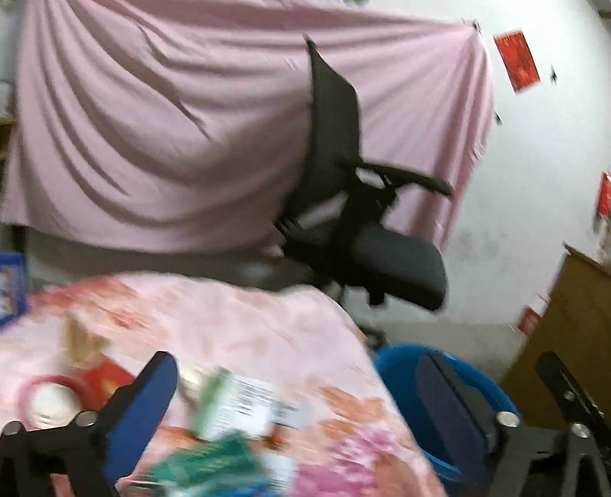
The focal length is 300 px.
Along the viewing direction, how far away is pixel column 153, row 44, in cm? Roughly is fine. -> 73 centimeters.
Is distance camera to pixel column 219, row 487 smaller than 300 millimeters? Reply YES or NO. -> YES.
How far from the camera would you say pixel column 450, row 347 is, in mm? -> 1390 millimeters.
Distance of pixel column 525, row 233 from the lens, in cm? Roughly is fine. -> 150 centimeters.
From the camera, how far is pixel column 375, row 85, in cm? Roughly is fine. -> 99 centimeters.
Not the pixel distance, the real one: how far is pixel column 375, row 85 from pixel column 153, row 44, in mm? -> 796 millimeters.
